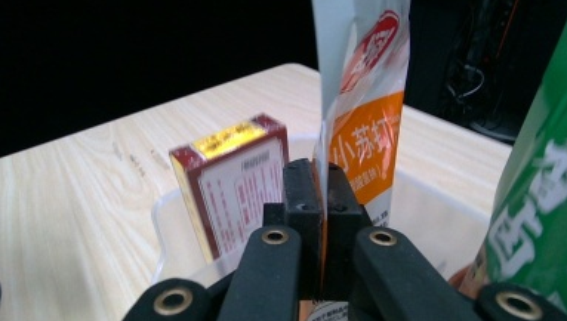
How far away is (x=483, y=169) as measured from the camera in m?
0.330

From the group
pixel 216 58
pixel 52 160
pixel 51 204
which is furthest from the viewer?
pixel 216 58

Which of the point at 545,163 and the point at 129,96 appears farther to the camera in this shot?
the point at 129,96

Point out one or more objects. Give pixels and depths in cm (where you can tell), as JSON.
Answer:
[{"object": "red-and-yellow box", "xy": [234, 184], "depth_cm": 16.3}, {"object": "orange-and-white snack pouch", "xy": [360, 124]}, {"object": "green snack bag", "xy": [549, 191], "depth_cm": 9.1}]

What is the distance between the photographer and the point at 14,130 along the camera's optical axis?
20.48 inches

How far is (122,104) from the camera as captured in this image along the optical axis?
62.5 cm

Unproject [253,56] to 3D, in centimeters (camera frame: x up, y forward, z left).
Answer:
(25.9, 80.2, 7.4)

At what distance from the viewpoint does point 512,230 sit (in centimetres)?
10.3

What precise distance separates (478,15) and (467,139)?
4.740ft

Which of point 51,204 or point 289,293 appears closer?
point 289,293

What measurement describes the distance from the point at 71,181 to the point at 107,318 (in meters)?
0.188

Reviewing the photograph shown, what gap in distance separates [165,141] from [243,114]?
0.367 feet

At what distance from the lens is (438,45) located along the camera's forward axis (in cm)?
119.2

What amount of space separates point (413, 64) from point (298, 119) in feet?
3.395

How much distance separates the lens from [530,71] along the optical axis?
1403 mm

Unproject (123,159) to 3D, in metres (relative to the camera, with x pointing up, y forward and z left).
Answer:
(0.002, 0.375, 0.189)

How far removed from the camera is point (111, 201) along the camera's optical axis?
0.315 m

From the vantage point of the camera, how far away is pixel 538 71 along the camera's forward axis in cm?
137.3
